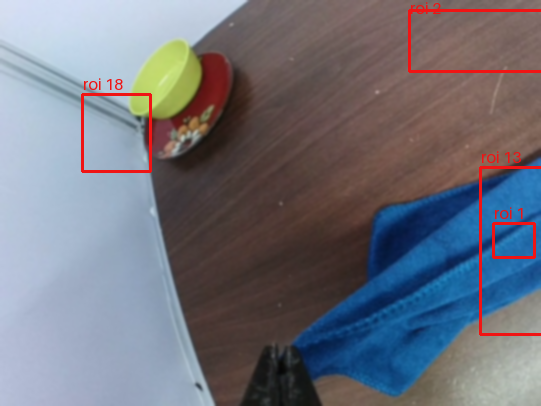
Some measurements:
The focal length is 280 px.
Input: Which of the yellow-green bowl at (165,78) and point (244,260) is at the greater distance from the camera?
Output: The yellow-green bowl at (165,78).
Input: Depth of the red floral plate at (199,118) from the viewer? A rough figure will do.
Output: Approximately 32 centimetres.
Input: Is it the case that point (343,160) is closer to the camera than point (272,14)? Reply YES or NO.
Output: YES.
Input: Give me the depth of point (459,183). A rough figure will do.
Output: Approximately 18 centimetres.
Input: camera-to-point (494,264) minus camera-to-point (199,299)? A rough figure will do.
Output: Approximately -12 centimetres.
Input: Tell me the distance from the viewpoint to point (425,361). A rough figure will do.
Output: Approximately 16 centimetres.
